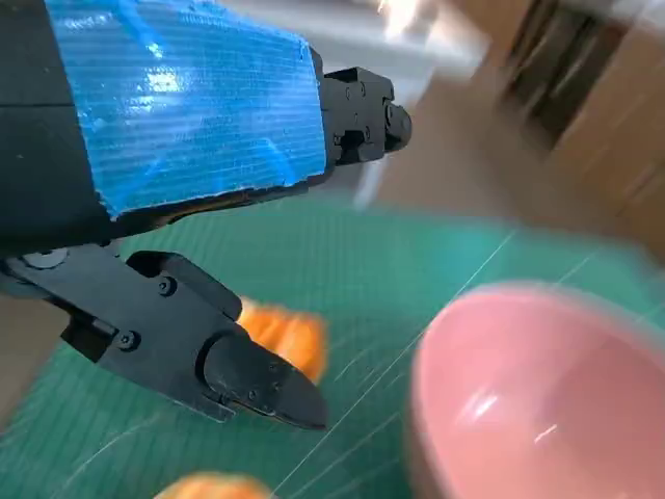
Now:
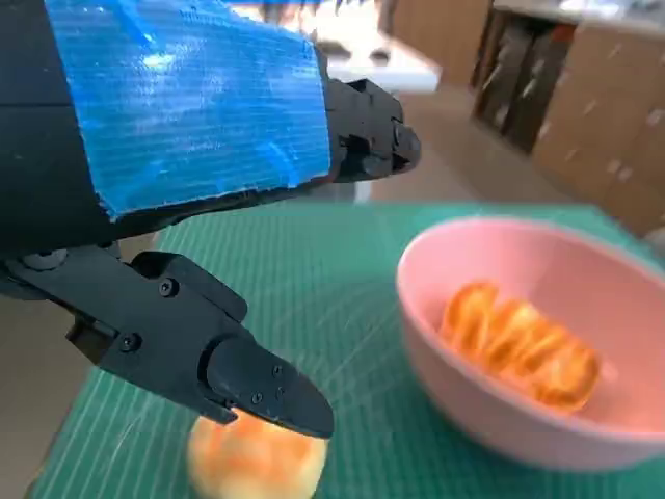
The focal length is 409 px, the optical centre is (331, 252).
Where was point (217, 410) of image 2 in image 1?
on the gripper
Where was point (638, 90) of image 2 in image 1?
out of view
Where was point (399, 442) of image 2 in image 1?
out of view
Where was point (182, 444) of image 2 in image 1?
out of view
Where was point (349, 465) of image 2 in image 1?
out of view
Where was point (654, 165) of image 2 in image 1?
out of view
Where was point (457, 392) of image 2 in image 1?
out of view
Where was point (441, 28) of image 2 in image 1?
out of view
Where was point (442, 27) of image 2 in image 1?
out of view
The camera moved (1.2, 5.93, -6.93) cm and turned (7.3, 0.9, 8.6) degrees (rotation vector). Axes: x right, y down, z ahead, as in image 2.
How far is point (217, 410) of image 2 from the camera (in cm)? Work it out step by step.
Same point in image 1: it moves with the camera, so can't triangulate
Depth by eye ≈ 9.0 cm
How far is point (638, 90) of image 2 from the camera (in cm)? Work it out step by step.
Same point in image 1: out of view, so can't triangulate
Depth by eye ≈ 174.4 cm
